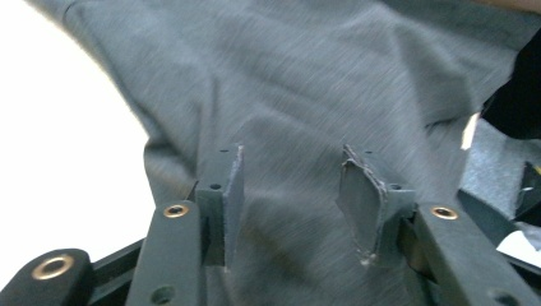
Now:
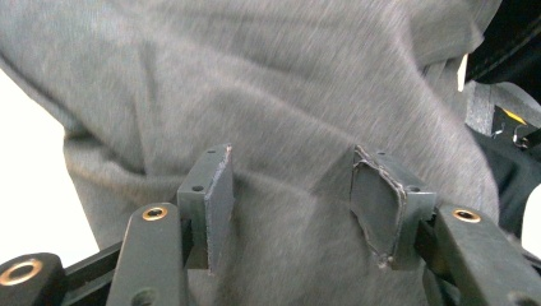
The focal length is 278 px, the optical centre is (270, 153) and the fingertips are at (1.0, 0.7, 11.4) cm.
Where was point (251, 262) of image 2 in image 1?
[264, 261]
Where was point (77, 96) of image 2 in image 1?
[165, 113]
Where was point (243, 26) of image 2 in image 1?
[283, 65]
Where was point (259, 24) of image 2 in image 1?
[297, 66]
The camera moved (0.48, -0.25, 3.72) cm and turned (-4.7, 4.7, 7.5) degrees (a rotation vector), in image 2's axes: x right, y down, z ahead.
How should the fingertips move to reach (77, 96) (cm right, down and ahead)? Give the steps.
Same point in image 1: (165, 113)
Lens distortion: small
With the camera's turn undone = (165, 113) rotated by (4.7, -4.7, -7.5) degrees = (130, 104)
Shift in x = 130 - 77 = 53 px
Pixels from centre = 130 - 270 = -140 px
Depth = (focal length * move right - pixels from centre * move ahead) / shift = (278 * 0.48 - (-140) * 3.72) / 53 = (133.44 - (-520.8)) / 53 = 654.24 / 53 = 12.3 cm
Right of the camera ~ -8.7 cm
Down from the camera ~ -2.6 cm
From the fingertips = (right, down, depth) - fingertips = (-8.7, -2.6, 12.3) - (1.0, 0.7, 11.4) = (-9.7, -3.3, 0.9) cm
Would closing now pinch that exact spot? no
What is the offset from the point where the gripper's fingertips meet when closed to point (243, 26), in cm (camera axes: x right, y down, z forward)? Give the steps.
Same point in image 1: (283, 65)
Lens distortion: small, but the shift is too small to rely on once the turn is undone
Estimated depth ~ 16.1 cm
Right of the camera = (x - centre x) * depth / focal length = (243 - 270) * 16.1 / 278 = -1.6 cm
Down from the camera = (y - centre y) * depth / focal length = (26 - 153) * 16.1 / 278 = -7.4 cm
From the fingertips = (right, down, depth) - fingertips = (-1.6, -7.4, 16.1) - (1.0, 0.7, 11.4) = (-2.6, -8.1, 4.7) cm
Would closing now pinch that exact spot? no
